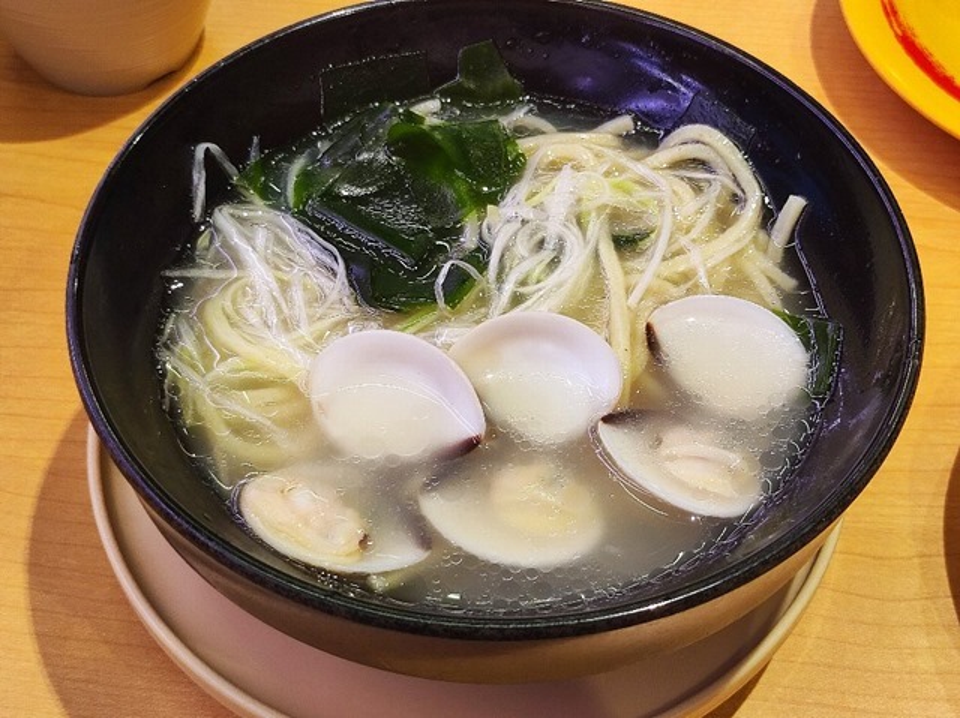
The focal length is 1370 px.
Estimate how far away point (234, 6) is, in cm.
44.5
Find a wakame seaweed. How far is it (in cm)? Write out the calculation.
Position in the image: (402, 183)
Edge pixels: (321, 234), (519, 96)
Size in pixels = sqrt((519 - 321)^2 + (234 - 96)^2) = 241 px
True size ≈ 6.0 cm
Depth = focal length * true size / size in pixels = 1370 * 6.0 / 241 = 34.1 cm
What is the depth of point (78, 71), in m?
0.397
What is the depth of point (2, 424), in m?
0.326
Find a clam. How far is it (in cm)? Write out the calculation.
Position in the image: (327, 520)
Edge pixels: (237, 487), (425, 556)
Size in pixels = sqrt((425 - 237)^2 + (556 - 487)^2) = 200 px
True size ≈ 4.0 cm
Depth = focal length * true size / size in pixels = 1370 * 4.0 / 200 = 27.4 cm
